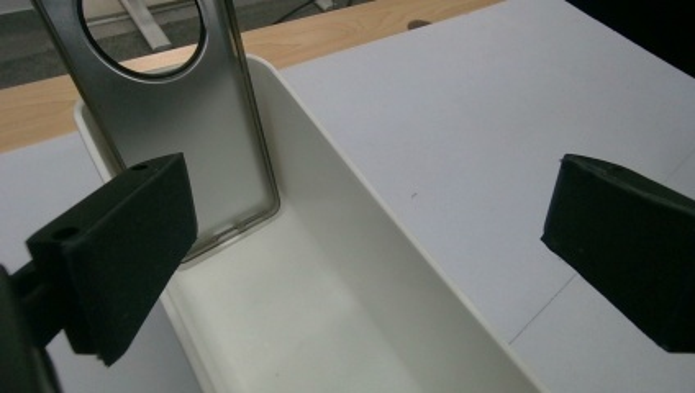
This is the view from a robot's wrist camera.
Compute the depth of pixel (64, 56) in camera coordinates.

14.8 centimetres

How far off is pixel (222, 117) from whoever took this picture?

20.4 centimetres

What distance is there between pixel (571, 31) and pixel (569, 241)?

53.8 centimetres

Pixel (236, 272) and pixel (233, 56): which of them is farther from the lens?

pixel (236, 272)

